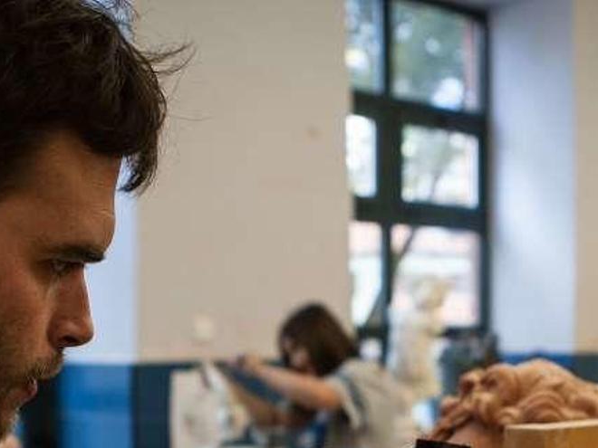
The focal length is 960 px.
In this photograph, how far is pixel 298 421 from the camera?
9.17 ft

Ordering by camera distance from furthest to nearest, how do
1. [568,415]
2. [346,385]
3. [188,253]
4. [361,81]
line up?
[361,81] > [188,253] > [346,385] > [568,415]

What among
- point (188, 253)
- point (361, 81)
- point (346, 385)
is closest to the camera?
point (346, 385)

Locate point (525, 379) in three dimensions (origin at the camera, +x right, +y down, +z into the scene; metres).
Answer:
(0.27, 0.18, 1.12)

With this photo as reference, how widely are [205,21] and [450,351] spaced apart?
1504 millimetres

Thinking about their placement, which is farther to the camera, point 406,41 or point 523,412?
point 406,41

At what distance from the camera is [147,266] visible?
314 centimetres

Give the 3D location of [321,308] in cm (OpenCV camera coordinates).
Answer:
(6, 24, 275)

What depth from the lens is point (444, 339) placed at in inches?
170

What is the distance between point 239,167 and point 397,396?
1.13 meters

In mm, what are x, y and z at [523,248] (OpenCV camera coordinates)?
(1133, 124, 4838)

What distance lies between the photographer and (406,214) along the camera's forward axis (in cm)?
448

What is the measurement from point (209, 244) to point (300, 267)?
41cm

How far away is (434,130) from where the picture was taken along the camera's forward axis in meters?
4.69

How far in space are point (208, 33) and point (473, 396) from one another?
2.45m

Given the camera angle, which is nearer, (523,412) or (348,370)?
(523,412)

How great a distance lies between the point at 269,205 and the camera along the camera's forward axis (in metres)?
3.50

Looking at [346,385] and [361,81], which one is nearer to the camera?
[346,385]

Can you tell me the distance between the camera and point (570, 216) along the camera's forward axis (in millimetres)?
4631

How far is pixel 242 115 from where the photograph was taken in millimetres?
3437

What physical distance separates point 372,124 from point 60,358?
3.63 metres

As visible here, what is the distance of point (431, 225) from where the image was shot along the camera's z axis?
182 inches

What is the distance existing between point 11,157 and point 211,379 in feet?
7.63
